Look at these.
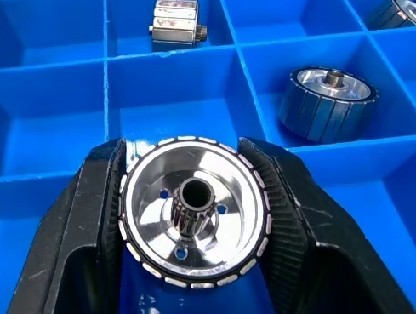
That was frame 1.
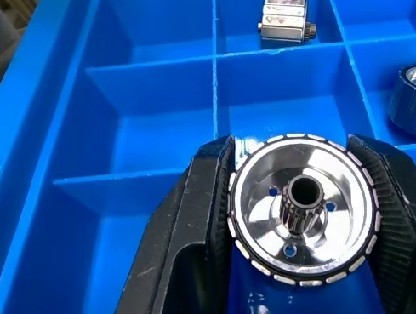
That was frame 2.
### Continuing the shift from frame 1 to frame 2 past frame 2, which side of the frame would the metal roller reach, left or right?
right

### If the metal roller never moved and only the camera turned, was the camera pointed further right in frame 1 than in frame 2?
yes

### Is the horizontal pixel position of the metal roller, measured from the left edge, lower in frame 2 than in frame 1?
no

